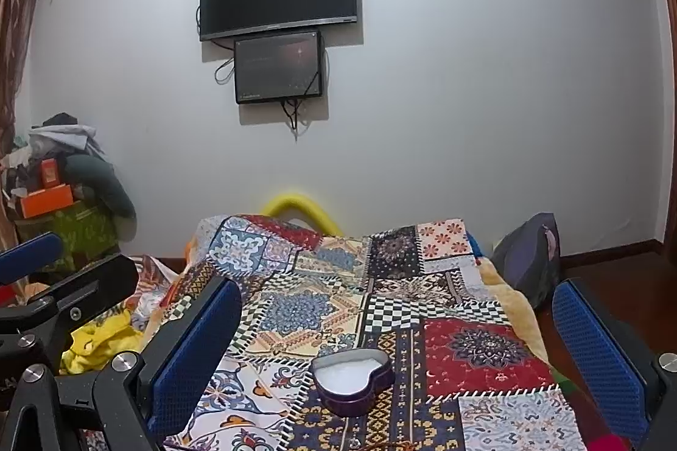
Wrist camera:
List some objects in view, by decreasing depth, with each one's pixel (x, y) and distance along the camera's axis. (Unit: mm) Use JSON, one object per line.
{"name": "yellow curved tube", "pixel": [317, 216], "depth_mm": 1685}
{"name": "dark backpack", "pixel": [527, 258], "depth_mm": 1540}
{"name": "small black monitor", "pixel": [273, 67], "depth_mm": 1509}
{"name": "purple heart-shaped box", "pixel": [348, 383], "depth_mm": 392}

